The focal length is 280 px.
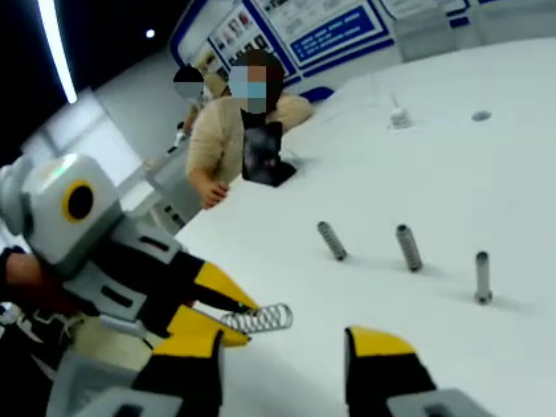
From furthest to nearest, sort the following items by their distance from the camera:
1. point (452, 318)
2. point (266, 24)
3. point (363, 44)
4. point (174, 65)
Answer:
1. point (174, 65)
2. point (266, 24)
3. point (363, 44)
4. point (452, 318)

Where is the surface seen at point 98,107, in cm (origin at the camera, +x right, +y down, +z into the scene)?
(-291.5, -159.5, 360.9)

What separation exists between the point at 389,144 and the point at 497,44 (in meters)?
0.699

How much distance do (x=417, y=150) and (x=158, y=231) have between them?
1.360ft

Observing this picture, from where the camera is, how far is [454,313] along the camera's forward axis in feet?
0.640

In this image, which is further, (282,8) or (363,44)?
(282,8)

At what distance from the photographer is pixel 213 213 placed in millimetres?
735

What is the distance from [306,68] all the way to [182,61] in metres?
2.653

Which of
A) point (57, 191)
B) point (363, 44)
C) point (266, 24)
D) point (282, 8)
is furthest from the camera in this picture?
point (266, 24)

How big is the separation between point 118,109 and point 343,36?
3624 millimetres

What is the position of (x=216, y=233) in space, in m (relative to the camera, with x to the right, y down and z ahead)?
(-0.140, 0.058, 0.622)

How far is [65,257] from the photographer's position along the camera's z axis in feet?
0.450

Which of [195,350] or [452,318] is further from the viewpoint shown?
[452,318]

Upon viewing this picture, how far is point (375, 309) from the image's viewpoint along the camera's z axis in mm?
252

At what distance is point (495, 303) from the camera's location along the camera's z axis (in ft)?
0.567

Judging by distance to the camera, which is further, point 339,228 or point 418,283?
point 339,228

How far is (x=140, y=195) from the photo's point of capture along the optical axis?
2257 millimetres

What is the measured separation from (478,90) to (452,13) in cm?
162.4

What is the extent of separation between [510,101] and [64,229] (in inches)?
25.20

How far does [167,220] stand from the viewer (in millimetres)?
2078

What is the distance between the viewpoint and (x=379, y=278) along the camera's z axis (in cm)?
27.9

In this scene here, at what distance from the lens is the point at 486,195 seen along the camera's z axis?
0.263 metres

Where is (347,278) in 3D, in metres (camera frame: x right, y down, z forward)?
(0.079, 0.081, 0.307)
